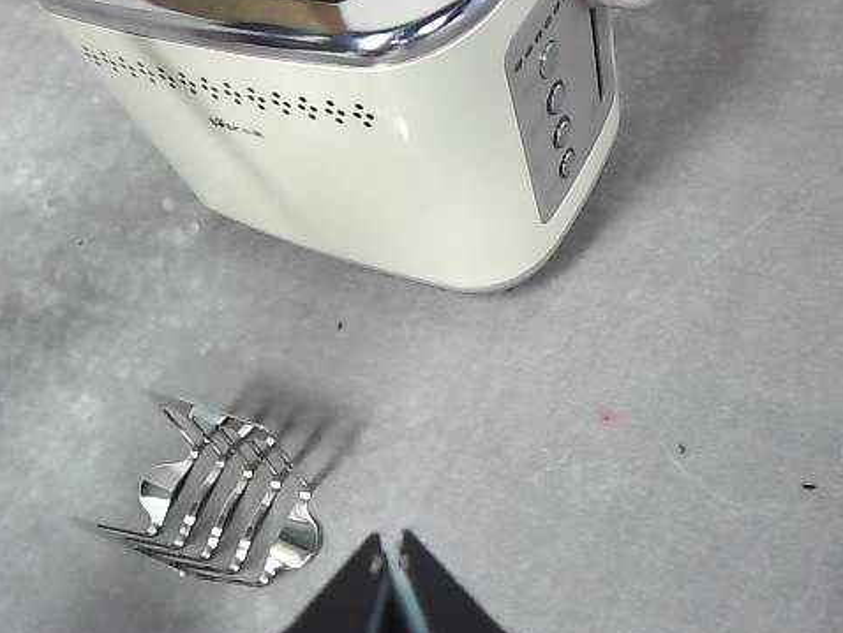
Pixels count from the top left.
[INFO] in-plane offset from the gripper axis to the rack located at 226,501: 8.8 cm left; 13.2 cm down
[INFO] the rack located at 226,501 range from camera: 42.4 cm
